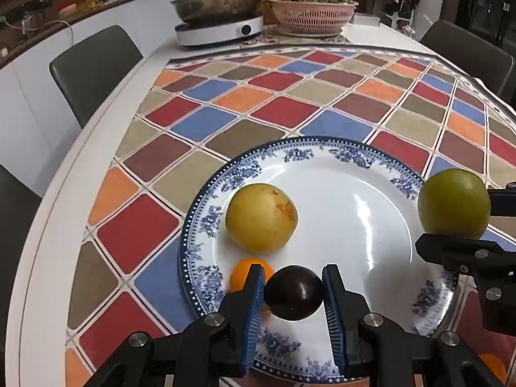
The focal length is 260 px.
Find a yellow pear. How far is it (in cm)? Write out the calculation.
Location: (261, 223)
Endpoints: (242, 249), (278, 188)
Size in pixels = √((278 − 242)² + (249 − 188)²) = 71 px
True size ≈ 4.6 cm
Depth = focal length × true size / size in pixels = 260 × 4.6 / 71 = 16.8 cm
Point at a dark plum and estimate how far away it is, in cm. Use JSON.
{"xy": [294, 293], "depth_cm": 10.1}
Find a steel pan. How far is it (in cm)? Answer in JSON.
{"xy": [219, 6], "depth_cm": 45.7}
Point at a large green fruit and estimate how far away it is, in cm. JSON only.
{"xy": [453, 208], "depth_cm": 11.9}
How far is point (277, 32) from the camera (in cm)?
61.1
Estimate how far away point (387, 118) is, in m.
0.310
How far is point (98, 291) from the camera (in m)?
0.160
